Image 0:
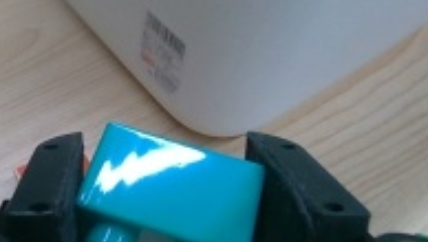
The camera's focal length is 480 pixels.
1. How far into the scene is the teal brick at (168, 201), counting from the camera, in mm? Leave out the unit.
75
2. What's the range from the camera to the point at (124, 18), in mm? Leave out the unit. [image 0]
219
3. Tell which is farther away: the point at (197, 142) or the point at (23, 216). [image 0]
point at (197, 142)
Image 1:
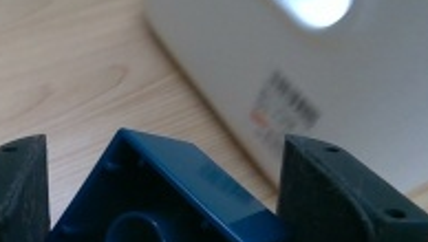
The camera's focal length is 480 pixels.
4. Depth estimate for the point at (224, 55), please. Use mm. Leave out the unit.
209
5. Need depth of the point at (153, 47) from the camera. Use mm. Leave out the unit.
265
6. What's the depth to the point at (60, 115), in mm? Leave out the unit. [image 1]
223
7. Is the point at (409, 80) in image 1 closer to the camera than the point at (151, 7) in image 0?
yes
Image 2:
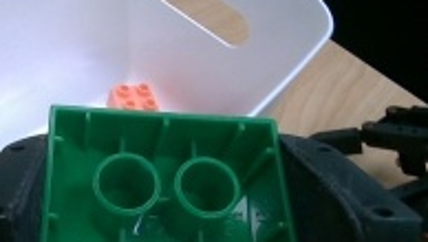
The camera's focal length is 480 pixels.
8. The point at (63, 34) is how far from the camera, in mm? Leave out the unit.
356
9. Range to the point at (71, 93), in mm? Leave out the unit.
364
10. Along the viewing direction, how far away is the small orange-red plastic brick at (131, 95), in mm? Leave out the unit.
360
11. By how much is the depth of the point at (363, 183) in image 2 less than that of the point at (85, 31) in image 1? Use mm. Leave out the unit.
175
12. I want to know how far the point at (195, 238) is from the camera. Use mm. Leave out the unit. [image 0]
73
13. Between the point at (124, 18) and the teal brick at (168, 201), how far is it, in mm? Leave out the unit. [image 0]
160
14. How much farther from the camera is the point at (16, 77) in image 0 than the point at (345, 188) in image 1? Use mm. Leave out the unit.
159
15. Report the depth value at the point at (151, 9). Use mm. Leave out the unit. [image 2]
355
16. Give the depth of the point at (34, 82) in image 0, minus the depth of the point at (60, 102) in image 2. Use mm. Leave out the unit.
-113
